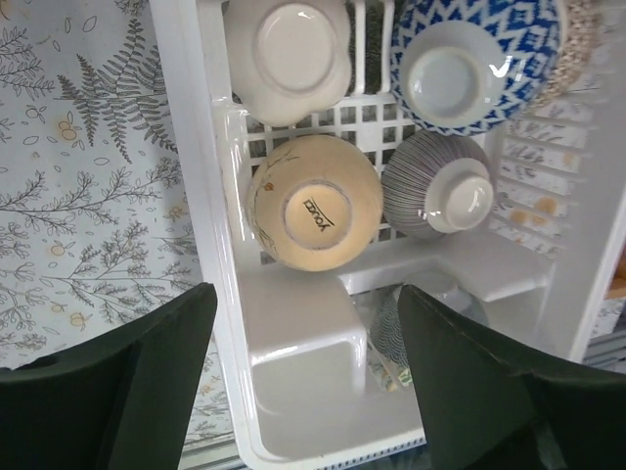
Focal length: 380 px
Which one's further back, the dish rack at <540, 293> or the blue-scaled bowl at <472, 61>?
The dish rack
How wide does the hand have to open to take the tan bowl at <314, 205>? Roughly is fine. Write numbers in words.
Four inches
Need depth of the tan bowl at <314, 205> from the camera. Roughly is fine. Write numbers in words.
Ten inches
